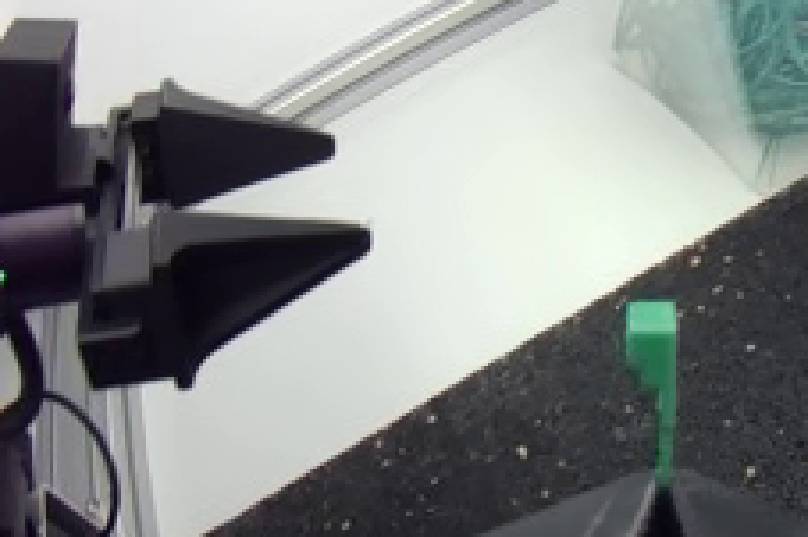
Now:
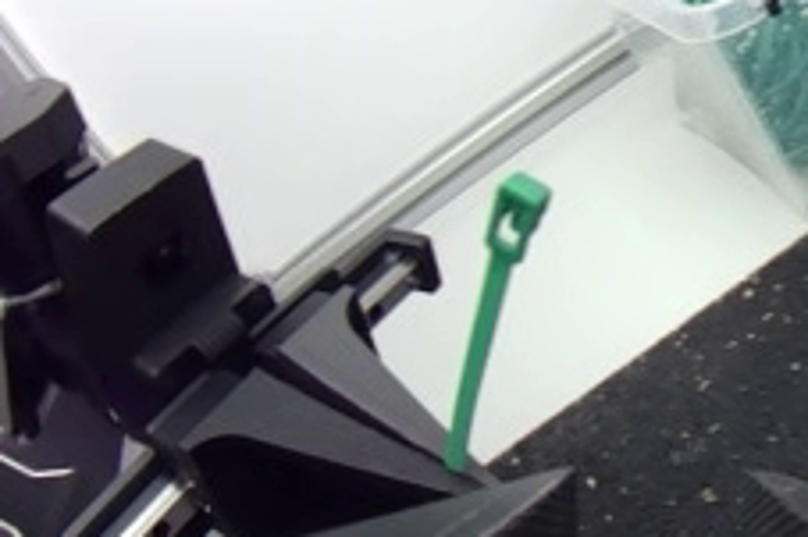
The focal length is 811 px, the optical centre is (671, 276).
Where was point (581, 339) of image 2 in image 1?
[500, 288]
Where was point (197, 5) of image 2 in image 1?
out of view
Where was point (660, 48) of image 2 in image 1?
out of view
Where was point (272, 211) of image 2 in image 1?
hidden
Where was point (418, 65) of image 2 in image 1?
out of view
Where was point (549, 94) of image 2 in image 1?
[466, 12]
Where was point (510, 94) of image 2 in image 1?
[423, 7]
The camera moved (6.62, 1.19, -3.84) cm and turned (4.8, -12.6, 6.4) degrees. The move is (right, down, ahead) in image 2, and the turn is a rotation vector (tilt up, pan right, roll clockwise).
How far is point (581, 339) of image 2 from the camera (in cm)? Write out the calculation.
In image 1: (500, 288)
Lens distortion: small
With the camera's turn undone = (500, 288) rotated by (-4.8, 12.6, -6.4) degrees = (686, 364)
Disparity in x = 686 - 581 = 105 px
Pixels from centre = 686 - 671 = 15 px
Depth = (focal length × move right - pixels from centre × move ahead) / disparity = (811 × 6.62 - 15 × (-3.84)) / 105 = (5368.82 - (-57.6)) / 105 = 5426.42 / 105 = 51.7 cm
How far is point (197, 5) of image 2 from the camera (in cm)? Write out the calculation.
In image 1: out of view, so can't triangulate
Depth ≈ 59.8 cm
